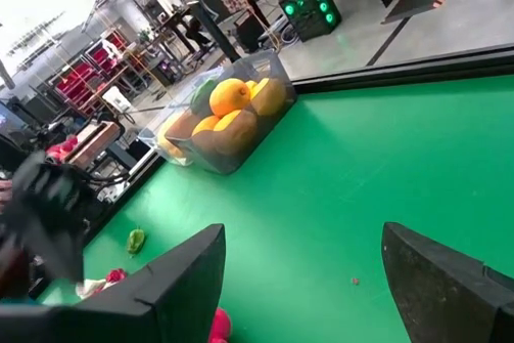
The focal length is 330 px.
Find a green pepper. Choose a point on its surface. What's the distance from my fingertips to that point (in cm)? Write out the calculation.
Where the fingertips would meet: at (304, 240), depth ~ 10.9 cm
Green pepper: at (136, 237), depth ~ 52.7 cm
Forward = object depth - fingertip depth = 52.7 - 10.9 = 41.8 cm
Right of the fingertips ~ -22.6 cm
Down from the fingertips ~ 6.6 cm
Total distance = sqrt(forward**2 + right**2 + down**2) = sqrt(41.8**2 + (-22.6)**2 + 6.6**2) = 48.0 cm
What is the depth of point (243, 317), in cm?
29.1
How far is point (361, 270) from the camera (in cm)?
25.2
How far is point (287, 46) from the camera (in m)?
3.767
